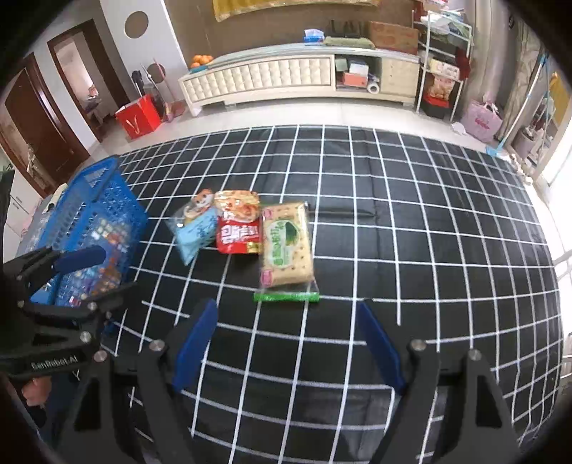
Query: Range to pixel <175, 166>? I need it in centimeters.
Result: 38.0 cm
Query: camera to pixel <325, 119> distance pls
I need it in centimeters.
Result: 111.9 cm
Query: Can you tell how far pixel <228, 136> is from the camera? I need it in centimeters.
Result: 40.1 cm
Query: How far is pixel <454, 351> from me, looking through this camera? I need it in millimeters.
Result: 161 mm
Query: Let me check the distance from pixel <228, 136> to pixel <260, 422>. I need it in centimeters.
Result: 47.2 cm
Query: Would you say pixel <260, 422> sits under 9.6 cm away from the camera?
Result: no
